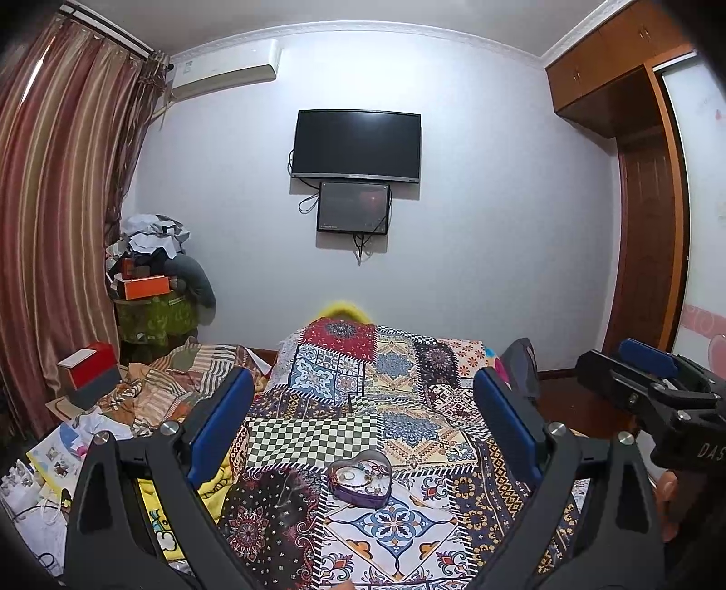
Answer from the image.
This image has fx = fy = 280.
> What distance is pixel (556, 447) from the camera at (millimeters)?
69
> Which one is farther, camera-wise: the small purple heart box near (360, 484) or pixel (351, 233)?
pixel (351, 233)
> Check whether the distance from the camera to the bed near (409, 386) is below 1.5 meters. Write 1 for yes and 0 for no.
1
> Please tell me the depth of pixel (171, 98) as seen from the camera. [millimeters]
1377
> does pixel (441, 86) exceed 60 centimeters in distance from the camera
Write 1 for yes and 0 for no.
1
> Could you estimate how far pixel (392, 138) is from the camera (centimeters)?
141.4
